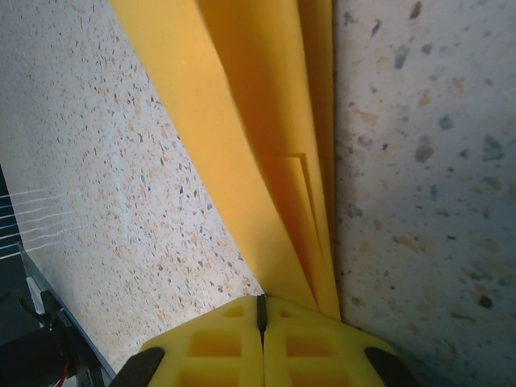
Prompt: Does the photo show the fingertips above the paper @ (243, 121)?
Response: no

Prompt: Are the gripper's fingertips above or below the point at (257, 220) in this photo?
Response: below

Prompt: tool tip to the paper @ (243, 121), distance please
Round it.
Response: 6 cm

